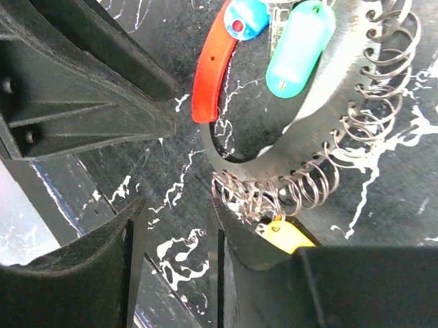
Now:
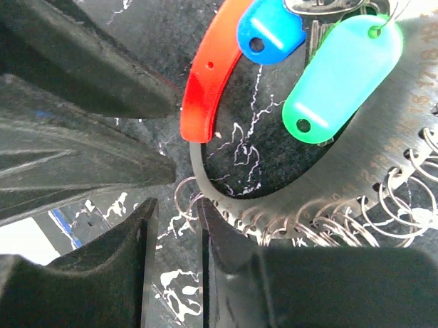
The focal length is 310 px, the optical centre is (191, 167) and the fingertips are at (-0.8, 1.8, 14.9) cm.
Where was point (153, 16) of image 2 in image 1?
[156, 33]
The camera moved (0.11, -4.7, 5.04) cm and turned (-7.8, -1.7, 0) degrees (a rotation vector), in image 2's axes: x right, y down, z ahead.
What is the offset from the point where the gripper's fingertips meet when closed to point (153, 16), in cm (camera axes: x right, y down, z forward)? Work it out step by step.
Same point in image 1: (156, 33)
Lens distortion: small
Without the rotation = (156, 33) rotated by (7.8, 1.7, 0) degrees = (163, -20)
Shift in y = -20 − 16 = -36 px
Pixels from centre = -20 − 167 = -187 px
Depth = (focal length × move down − pixels from centre × move ahead) / shift = (310 × (-4.7) − (-187) × 5.04) / (-36) = (-1457 − (-942.48)) / (-36) = -514.52 / (-36) = 14.3 cm
Right of the camera = (x − centre x) × depth / focal length = (153 − 191) × 14.3 / 310 = -1.8 cm
Down from the camera = (y − centre y) × depth / focal length = (16 − 167) × 14.3 / 310 = -7.0 cm
From the fingertips = (right, down, depth) − fingertips = (-1.8, -7.0, 14.3) − (-0.8, 1.8, 14.9) = (-1.0, -8.8, -0.6) cm
Between the fingers? no
